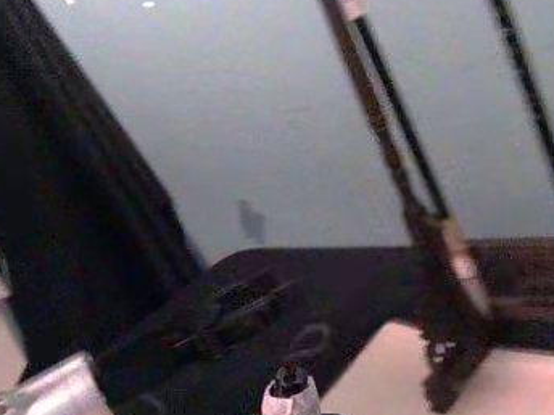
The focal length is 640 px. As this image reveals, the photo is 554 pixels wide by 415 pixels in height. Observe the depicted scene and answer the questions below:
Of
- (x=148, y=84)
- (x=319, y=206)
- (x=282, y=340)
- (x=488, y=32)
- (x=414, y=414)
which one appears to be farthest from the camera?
(x=148, y=84)

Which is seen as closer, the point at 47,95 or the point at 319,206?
the point at 319,206

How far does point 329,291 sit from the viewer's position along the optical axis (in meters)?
0.703

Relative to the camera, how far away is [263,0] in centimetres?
66.7

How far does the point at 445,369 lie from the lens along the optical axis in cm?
44.9

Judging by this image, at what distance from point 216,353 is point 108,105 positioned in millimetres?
710

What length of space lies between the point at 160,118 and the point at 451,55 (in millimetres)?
505

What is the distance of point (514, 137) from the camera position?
552 millimetres

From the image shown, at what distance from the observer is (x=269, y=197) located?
2.830 ft

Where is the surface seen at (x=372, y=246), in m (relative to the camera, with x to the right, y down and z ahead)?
(0.113, 0.048, 0.757)

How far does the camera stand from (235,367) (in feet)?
2.132

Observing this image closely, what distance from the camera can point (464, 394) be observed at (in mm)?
452

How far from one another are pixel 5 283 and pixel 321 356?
1.077ft

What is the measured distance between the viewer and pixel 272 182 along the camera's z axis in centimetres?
83.7

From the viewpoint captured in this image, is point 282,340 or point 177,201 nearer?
point 282,340

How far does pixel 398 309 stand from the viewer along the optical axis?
597mm

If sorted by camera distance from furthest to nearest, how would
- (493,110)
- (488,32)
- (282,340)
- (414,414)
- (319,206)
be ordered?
(319,206) > (282,340) > (493,110) > (488,32) > (414,414)

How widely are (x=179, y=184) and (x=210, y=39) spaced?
313 mm

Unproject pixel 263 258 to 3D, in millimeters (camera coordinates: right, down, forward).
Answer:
(-20, 73, 907)

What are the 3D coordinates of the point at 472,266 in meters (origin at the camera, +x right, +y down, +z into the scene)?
(0.127, 0.039, 0.414)

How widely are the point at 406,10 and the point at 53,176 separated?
647mm

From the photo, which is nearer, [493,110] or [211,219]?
[493,110]

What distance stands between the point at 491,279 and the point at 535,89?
144 millimetres
